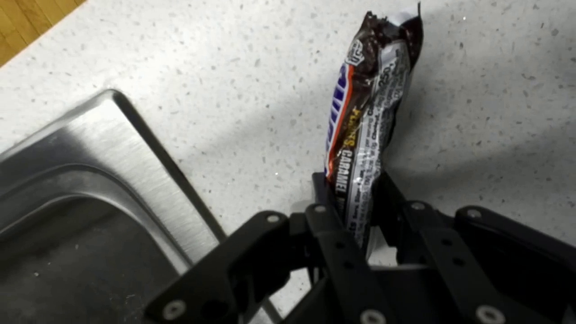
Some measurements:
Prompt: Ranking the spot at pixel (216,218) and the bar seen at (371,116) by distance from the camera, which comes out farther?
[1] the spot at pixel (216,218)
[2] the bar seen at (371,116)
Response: 1

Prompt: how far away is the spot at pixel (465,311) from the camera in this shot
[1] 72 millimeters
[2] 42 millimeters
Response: 1

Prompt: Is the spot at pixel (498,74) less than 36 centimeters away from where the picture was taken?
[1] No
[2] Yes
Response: 2

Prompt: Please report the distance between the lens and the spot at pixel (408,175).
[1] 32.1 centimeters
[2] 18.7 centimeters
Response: 2

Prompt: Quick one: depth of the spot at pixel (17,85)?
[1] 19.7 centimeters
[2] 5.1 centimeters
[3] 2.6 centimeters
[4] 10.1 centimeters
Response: 1

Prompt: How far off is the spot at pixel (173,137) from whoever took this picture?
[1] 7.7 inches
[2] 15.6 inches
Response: 1

